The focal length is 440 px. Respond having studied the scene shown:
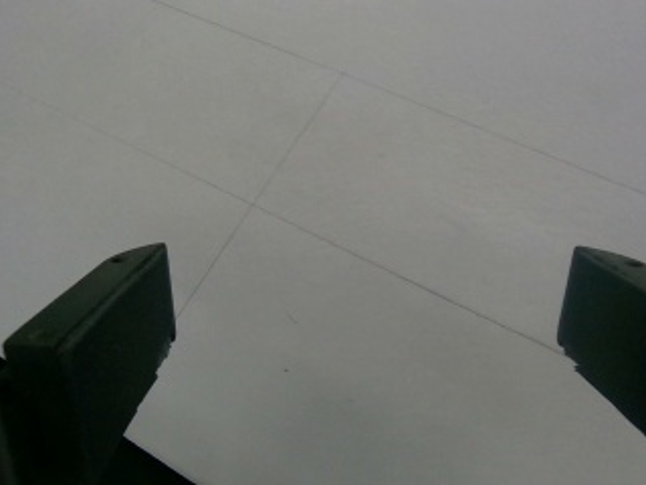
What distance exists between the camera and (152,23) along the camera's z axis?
0.26 m

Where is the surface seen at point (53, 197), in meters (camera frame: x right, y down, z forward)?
(-0.130, -0.022, 0.210)

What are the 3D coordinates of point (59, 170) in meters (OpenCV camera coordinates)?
(-0.130, -0.035, 0.216)

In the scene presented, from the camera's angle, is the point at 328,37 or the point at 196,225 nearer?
the point at 196,225

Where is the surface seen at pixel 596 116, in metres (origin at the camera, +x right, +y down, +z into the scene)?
(0.144, -0.066, 0.229)

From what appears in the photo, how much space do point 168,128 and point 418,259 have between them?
14.3cm

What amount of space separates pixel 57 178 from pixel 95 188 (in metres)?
0.02

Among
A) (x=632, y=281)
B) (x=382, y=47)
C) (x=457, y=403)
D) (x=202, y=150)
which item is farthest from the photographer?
(x=382, y=47)

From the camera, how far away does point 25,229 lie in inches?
8.01

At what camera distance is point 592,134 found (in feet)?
0.73

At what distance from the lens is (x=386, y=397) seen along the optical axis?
173 millimetres

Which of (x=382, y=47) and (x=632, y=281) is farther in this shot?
(x=382, y=47)

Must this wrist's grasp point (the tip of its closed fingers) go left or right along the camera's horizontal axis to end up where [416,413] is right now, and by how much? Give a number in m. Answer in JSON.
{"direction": "right", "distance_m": 0.027}

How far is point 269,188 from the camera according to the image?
21.2cm

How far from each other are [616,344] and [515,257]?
120 millimetres

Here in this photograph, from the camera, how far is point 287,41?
250mm

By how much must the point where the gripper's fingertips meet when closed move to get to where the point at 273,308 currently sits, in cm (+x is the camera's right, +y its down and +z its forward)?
(-3.0, 2.2, 7.6)

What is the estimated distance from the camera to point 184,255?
198mm

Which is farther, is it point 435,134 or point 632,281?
point 435,134

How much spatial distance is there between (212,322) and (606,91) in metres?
0.24

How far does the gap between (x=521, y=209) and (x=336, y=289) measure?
0.317 ft

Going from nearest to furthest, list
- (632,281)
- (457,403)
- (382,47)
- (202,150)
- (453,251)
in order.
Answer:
1. (632,281)
2. (457,403)
3. (453,251)
4. (202,150)
5. (382,47)

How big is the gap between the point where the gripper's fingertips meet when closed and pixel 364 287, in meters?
0.08

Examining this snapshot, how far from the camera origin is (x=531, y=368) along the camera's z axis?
0.18m

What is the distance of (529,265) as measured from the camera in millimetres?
195

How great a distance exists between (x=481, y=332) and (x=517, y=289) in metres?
0.03

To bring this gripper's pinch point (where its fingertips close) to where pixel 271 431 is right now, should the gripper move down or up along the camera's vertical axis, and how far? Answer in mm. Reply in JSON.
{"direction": "down", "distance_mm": 66}
